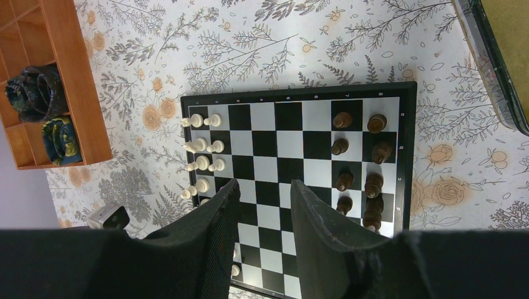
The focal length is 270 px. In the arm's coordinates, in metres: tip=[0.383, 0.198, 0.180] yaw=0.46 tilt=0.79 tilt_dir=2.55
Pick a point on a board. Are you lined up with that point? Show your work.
Board: at (278, 134)
Spot straight below the gripper: (333, 142)
Offset right in the image ≈ -0.063 m
Offset up in the image ≈ 0.004 m
Image right, in the arm's axes = (cos(yaw), sin(yaw)) = (cos(0.46), sin(0.46)) = (0.896, 0.444)
Image up, in the arm's axes = (-sin(yaw), cos(yaw)) = (-0.444, 0.896)
Move = offset right × image right + offset up × image up = -0.063 × (0.896, 0.444) + 0.004 × (-0.444, 0.896) = (-0.058, -0.024) m
Target = tip + move = (0.383, 0.198) + (-0.058, -0.024) = (0.325, 0.174) m
Distance to move = √((-0.058)² + (-0.024)²) = 0.063 m
Lined up (within 0.02 m)? 0.063 ≥ 0.02, so no
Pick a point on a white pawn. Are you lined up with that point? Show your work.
White pawn: at (214, 121)
Spot straight below the gripper: (333, 142)
Offset right in the image ≈ -0.144 m
Offset up in the image ≈ 0.016 m
Image right, in the arm's axes = (cos(yaw), sin(yaw)) = (cos(0.46), sin(0.46)) = (0.896, 0.444)
Image up, in the arm's axes = (-sin(yaw), cos(yaw)) = (-0.444, 0.896)
Move = offset right × image right + offset up × image up = -0.144 × (0.896, 0.444) + 0.016 × (-0.444, 0.896) = (-0.136, -0.050) m
Target = tip + move = (0.383, 0.198) + (-0.136, -0.050) = (0.247, 0.148) m
Distance to move = √((-0.136)² + (-0.050)²) = 0.145 m
Lined up (within 0.02 m)? 0.145 ≥ 0.02, so no
